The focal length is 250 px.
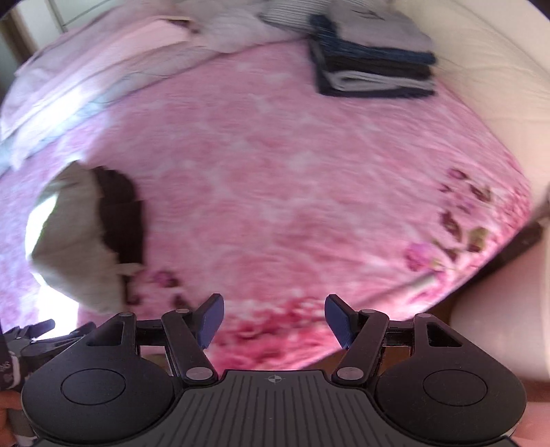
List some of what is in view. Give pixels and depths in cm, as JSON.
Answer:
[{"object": "pink floral blanket", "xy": [275, 165], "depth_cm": 40.8}]

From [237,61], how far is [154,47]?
0.22 metres

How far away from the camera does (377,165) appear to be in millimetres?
383

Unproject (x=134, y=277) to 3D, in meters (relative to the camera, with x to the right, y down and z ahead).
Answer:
(-0.207, 0.061, 0.358)

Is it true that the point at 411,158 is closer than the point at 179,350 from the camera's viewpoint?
No

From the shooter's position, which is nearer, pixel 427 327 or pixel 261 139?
pixel 427 327

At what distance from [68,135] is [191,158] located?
51.4cm

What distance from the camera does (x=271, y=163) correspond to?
41.1 centimetres

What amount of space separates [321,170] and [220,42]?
467mm

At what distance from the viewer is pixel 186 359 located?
0.06 m

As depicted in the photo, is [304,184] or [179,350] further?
[304,184]

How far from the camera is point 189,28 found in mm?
461

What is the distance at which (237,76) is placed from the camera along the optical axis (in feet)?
1.72

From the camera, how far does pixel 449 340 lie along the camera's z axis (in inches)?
2.64

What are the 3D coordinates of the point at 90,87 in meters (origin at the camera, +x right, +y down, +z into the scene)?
(-0.506, -0.431, 0.501)

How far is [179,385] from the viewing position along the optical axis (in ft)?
0.18

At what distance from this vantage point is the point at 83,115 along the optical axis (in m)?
0.57

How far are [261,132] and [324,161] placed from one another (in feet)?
0.43
